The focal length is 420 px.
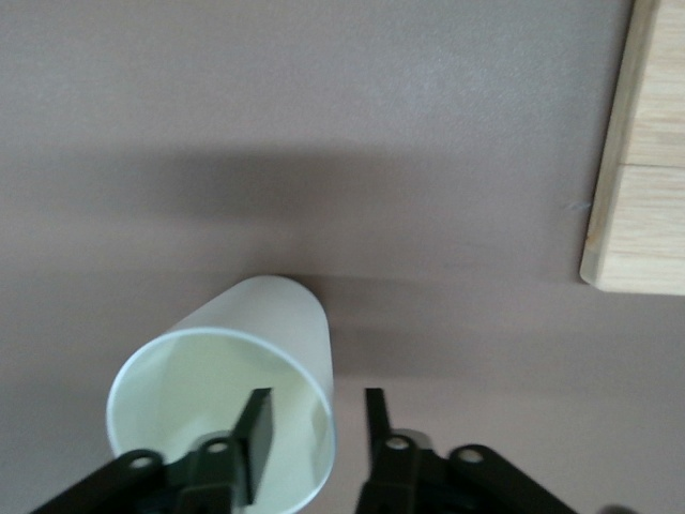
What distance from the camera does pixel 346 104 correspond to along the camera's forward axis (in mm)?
175

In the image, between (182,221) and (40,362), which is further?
(40,362)

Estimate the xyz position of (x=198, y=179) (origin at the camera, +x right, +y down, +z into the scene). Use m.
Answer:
(-0.066, -0.036, 0.187)

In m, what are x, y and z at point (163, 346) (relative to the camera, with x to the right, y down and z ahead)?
(-0.071, 0.034, 0.162)

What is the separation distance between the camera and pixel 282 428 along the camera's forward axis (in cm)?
17.1

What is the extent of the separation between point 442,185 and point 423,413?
119 millimetres

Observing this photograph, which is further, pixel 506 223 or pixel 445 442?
pixel 445 442

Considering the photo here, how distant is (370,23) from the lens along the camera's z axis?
0.544 ft

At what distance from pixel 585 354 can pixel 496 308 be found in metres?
0.05

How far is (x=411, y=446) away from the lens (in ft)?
0.38

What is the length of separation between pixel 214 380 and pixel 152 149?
0.351ft

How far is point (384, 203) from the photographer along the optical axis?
7.34 inches

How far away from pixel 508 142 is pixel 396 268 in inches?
2.88

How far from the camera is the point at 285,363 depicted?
0.21 metres

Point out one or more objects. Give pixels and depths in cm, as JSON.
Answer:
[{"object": "cup", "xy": [231, 386], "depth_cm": 19.0}]

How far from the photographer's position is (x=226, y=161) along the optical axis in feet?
0.60

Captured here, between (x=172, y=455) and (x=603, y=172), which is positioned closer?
(x=172, y=455)

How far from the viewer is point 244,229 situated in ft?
0.63
